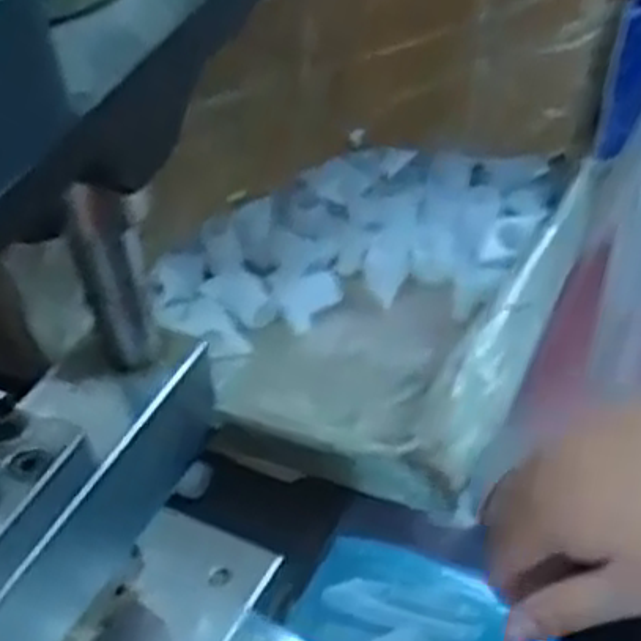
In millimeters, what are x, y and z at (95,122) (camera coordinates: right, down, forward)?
(-47, -41, 235)

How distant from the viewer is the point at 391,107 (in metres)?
0.488

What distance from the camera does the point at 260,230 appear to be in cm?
57.6

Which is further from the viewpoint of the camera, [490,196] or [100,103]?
[490,196]

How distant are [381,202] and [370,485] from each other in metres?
0.166

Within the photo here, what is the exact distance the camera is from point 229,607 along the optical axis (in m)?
0.457

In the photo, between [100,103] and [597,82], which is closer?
[100,103]

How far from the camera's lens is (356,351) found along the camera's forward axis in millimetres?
530

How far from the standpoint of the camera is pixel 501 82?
502 mm

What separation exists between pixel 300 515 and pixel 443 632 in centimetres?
17.1

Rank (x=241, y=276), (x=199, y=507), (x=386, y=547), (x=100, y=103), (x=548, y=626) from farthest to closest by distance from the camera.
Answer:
(x=386, y=547)
(x=241, y=276)
(x=199, y=507)
(x=548, y=626)
(x=100, y=103)

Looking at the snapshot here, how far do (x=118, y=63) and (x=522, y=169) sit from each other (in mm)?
344

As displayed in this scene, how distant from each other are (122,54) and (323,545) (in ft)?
1.007

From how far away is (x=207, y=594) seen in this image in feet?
1.503

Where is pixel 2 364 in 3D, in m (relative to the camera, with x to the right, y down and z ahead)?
(-0.158, 0.023, 0.548)

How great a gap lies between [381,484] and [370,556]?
0.628 ft

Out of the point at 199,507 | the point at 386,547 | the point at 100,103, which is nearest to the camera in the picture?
the point at 100,103

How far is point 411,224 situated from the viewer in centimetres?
56.0

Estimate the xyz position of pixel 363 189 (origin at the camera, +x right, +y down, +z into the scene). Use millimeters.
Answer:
(22, -66, 569)

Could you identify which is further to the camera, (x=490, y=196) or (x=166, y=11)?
(x=490, y=196)

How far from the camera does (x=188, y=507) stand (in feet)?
1.664

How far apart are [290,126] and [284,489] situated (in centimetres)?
16.5

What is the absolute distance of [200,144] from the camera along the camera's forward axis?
0.478 m
